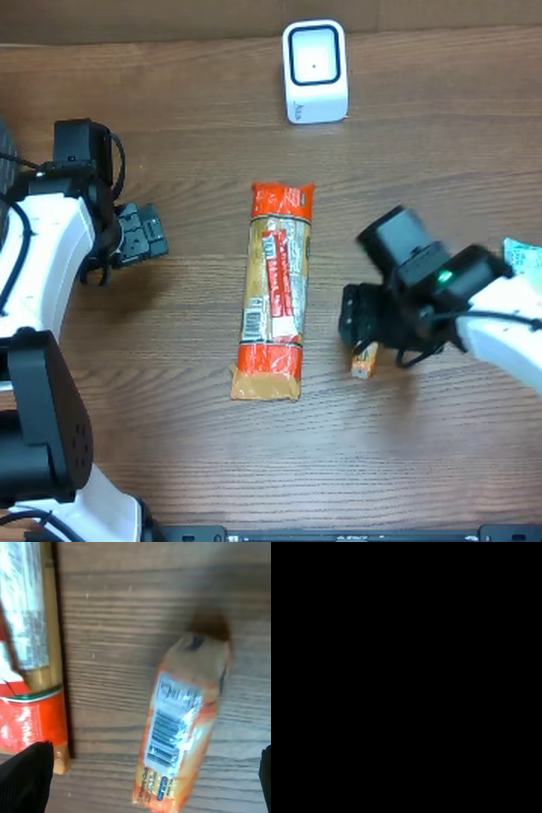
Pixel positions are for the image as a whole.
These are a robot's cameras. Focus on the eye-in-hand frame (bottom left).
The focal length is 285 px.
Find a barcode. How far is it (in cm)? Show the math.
Location: (163, 734)
Edges: (149, 739), (178, 746)
Size in pixels = sqrt((178 - 149)**2 + (746 - 739)**2) = 30 px
True size ~ 1.3 cm
Distance from the camera = focal length * true size / size in pixels = 285 * 1.3 / 30 = 12.3 cm
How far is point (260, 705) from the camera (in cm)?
15.5
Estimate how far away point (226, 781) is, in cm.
17.7
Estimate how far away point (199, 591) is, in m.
0.146
